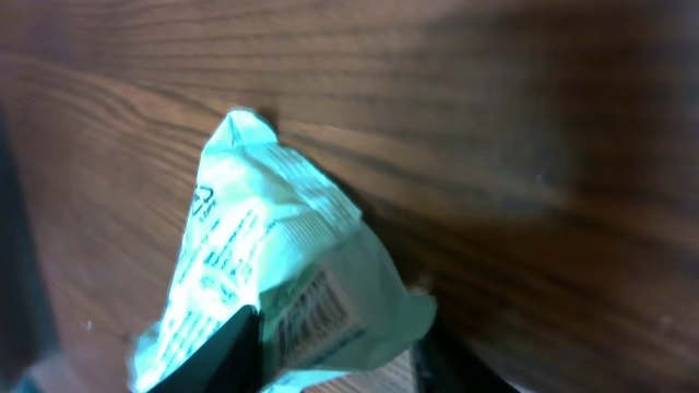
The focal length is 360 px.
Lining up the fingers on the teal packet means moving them 0.015 m to the left and 0.024 m up.
